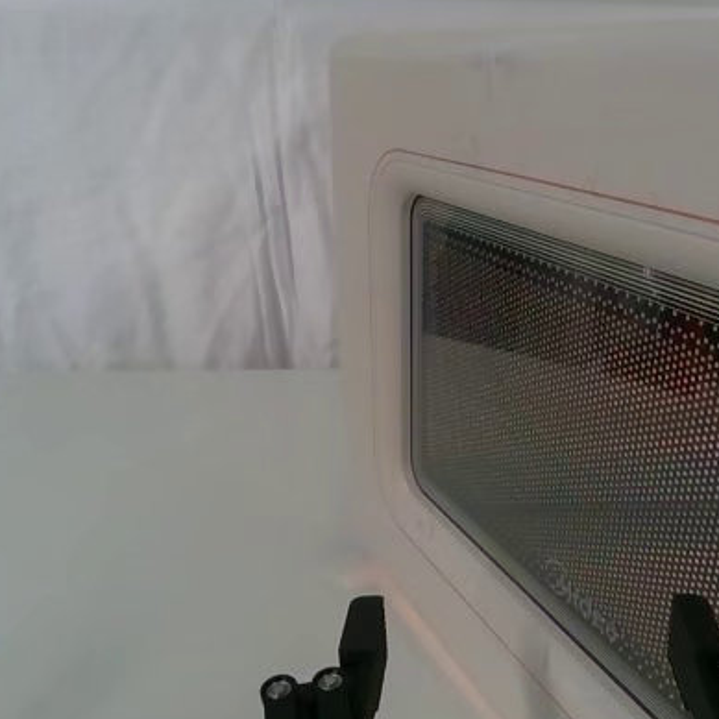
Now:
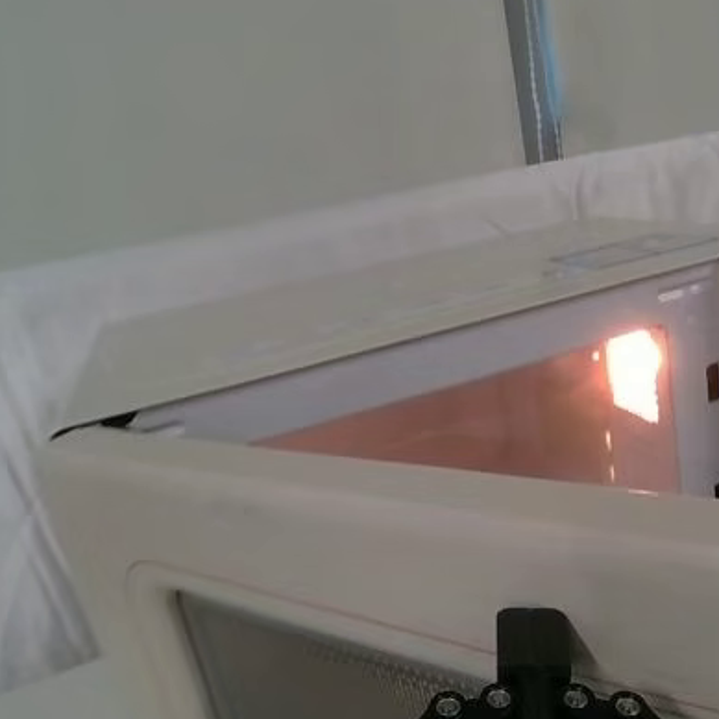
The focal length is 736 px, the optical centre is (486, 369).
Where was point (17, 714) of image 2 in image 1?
[216, 387]
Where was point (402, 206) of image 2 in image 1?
[681, 19]
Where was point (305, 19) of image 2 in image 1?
out of view
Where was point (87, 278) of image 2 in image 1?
[365, 15]
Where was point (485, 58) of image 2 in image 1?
out of view
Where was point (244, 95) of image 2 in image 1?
out of view
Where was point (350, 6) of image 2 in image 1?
out of view
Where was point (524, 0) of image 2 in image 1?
out of view
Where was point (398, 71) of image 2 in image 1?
out of view
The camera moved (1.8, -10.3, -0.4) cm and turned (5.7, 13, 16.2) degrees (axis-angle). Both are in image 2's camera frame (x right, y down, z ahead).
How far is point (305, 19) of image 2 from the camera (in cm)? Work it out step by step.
In image 1: out of view, so can't triangulate
Estimated depth ≈ 85.5 cm
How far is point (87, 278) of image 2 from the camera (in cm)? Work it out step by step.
In image 1: (365, 15)
Lens distortion: small
Corrected for the turn = (365, 15) rotated by (-5.7, -13, -16.2) degrees = (104, 149)
Shift in y = 149 - 278 = -129 px
Pixels from centre = 149 - 369 = -220 px
Depth = (focal length × move down - pixels from centre × move ahead) / shift = (736 × (-10.3) - (-220) × (-0.4)) / (-129) = (-7580.8 - 88) / (-129) = -7668.8 / (-129) = 59.4 cm
